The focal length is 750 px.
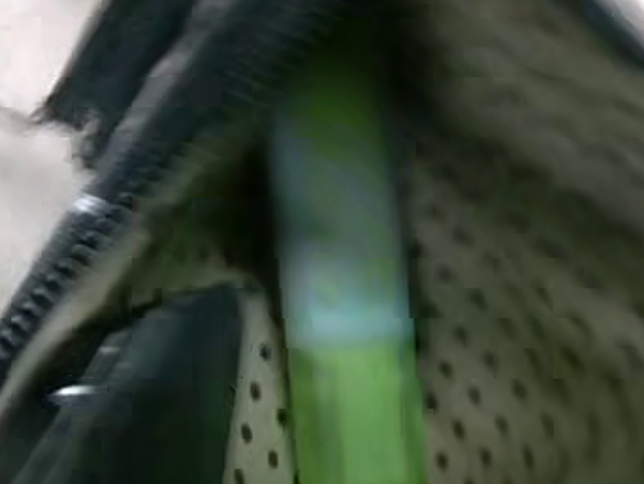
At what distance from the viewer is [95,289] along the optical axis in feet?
0.24

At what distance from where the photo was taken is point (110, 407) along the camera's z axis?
0.216ft

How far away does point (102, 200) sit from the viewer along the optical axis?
0.242ft

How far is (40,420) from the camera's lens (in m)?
0.07

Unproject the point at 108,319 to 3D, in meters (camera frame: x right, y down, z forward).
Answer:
(-0.021, 0.008, 0.076)

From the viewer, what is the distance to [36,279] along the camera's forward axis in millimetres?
75

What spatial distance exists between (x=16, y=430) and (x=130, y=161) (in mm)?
26

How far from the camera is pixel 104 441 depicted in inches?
2.54

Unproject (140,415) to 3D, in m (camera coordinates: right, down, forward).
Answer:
(-0.016, 0.015, 0.069)

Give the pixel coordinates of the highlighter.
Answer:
(343, 322)

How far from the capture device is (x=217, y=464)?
0.09 metres

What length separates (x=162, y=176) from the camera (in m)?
0.07
